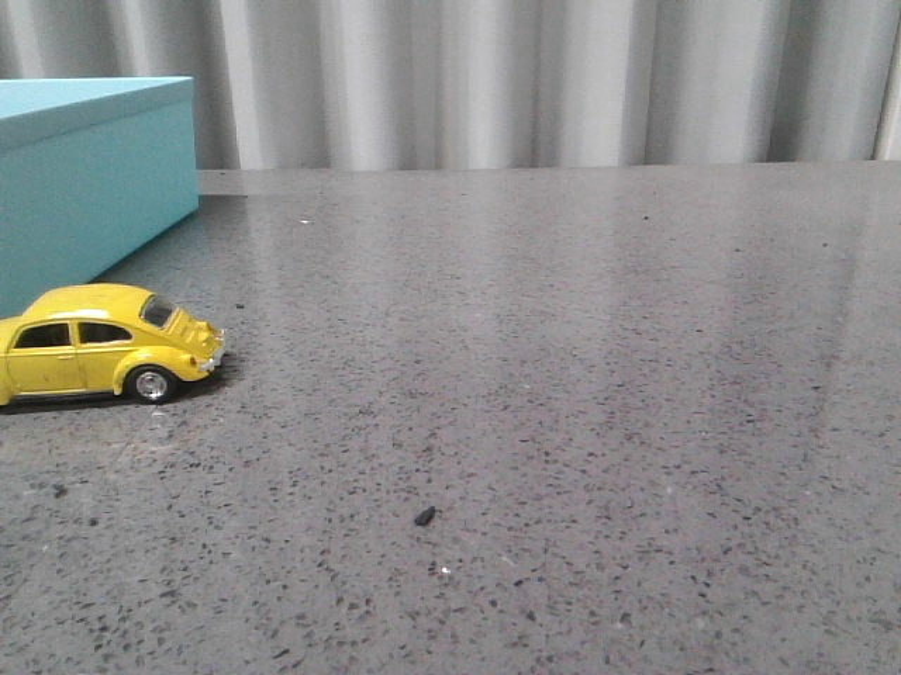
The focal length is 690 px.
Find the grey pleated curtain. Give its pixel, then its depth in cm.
(279, 83), 71.8 cm
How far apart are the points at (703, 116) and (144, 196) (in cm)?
55.9
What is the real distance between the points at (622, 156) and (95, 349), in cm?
58.2
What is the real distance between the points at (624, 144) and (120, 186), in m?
0.490
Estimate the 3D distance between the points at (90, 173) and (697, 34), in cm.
60.3
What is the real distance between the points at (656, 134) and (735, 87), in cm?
10.5
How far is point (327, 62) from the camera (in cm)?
76.6
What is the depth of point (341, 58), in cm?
71.1
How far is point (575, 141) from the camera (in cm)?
73.5
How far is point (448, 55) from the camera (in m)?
0.755
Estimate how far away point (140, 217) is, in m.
0.462
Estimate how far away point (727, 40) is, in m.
0.692
